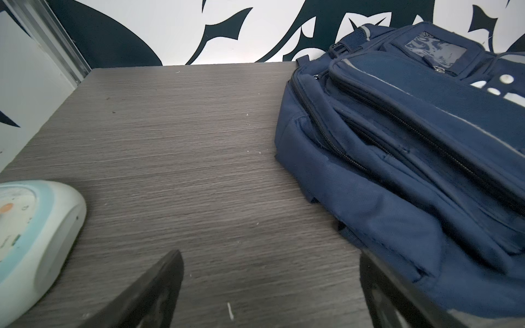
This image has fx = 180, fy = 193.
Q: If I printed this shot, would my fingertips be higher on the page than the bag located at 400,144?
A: no
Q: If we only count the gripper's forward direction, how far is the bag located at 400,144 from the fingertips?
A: 0.083 meters
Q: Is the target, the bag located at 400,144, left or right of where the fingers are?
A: right
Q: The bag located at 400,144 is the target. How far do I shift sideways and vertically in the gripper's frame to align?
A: right: 0.114 meters, up: 0.026 meters
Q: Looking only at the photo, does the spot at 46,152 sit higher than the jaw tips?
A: yes
